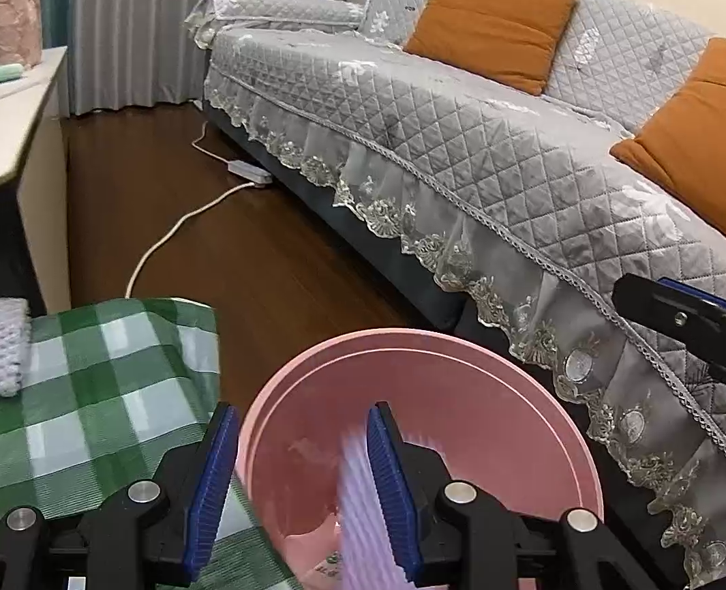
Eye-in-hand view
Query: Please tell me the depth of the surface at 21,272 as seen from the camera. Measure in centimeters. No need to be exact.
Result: 19 centimeters
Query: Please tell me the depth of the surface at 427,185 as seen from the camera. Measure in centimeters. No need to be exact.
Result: 62 centimeters
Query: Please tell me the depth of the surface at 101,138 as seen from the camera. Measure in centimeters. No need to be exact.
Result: 132 centimeters
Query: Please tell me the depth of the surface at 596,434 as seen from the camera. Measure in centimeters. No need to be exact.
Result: 44 centimeters
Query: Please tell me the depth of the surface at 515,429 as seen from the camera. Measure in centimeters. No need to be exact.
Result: 32 centimeters
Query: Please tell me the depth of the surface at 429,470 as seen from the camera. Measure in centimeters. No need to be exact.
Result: 9 centimeters
